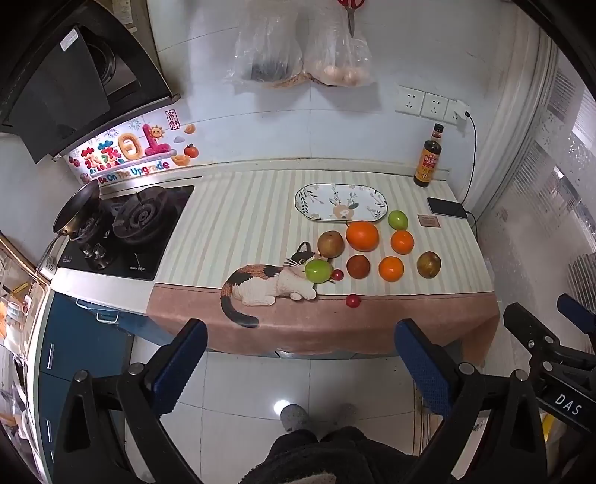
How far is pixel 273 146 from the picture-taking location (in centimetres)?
72.5

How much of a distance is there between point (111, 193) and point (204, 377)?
112.4cm

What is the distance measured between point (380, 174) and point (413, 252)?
13.63 inches

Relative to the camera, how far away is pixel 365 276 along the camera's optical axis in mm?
544

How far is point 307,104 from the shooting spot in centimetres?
58.7

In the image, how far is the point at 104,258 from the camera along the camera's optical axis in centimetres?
60.3

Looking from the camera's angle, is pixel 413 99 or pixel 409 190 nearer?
pixel 413 99

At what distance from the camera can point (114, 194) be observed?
0.82 meters

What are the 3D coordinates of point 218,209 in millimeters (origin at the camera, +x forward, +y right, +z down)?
(699, -263, -143)

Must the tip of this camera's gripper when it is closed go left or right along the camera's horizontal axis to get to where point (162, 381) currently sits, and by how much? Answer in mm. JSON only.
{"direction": "left", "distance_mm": 53}

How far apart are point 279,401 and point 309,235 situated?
925 mm

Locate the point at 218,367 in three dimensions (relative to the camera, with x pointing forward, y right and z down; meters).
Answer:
(1.120, -0.460, 0.647)

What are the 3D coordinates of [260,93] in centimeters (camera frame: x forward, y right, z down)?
(55.5, -11.6, -47.8)

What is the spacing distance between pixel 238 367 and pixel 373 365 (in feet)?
2.46

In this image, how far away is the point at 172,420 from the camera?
2.975 ft

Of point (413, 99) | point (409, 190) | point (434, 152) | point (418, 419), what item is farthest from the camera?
point (418, 419)

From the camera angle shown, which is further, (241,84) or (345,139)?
(345,139)

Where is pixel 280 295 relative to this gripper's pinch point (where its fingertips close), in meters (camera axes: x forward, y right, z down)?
(0.396, -0.044, 0.064)

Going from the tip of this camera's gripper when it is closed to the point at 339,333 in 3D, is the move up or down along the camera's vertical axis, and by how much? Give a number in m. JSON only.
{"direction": "down", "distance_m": 0.143}

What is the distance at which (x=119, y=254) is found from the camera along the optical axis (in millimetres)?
612

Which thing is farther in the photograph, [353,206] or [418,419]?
[418,419]

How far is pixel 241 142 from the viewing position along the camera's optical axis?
0.71 meters

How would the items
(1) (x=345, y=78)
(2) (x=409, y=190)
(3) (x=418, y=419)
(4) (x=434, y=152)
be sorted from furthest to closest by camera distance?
(3) (x=418, y=419) → (2) (x=409, y=190) → (4) (x=434, y=152) → (1) (x=345, y=78)

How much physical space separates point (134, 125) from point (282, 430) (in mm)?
1536

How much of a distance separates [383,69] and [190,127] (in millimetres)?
651

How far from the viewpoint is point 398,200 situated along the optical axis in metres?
0.69

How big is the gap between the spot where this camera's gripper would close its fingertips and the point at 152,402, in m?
0.09
